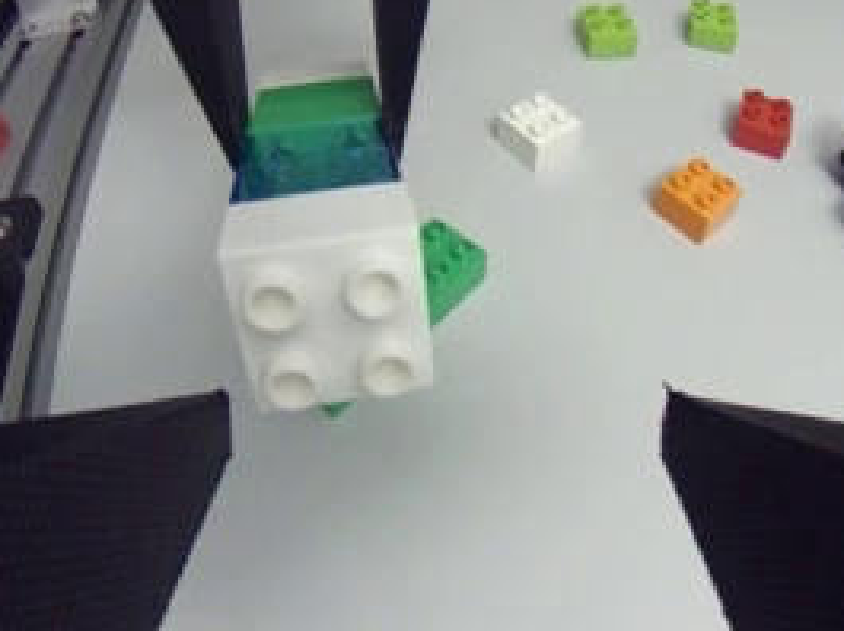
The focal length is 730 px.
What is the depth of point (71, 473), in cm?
6.6
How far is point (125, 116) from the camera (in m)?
0.404
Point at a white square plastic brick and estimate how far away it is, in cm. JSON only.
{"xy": [316, 256], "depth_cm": 10.7}
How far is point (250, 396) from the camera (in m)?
0.286
